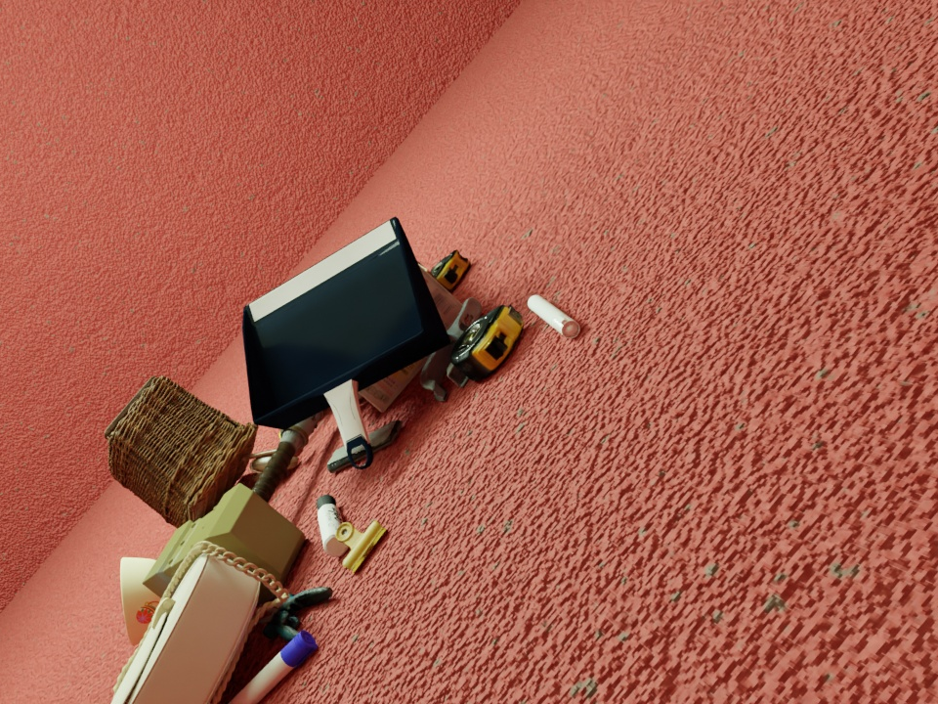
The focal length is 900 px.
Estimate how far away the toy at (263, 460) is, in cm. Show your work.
Edges: (248, 464), (300, 460)
Real size ≈ 7.3 cm
Size in the image = sqrt((300 - 248)^2 + (464 - 460)^2) = 52 px
Depth = focal length * real size / size in the image = 900 * 7.3 / 52 = 126.3 cm
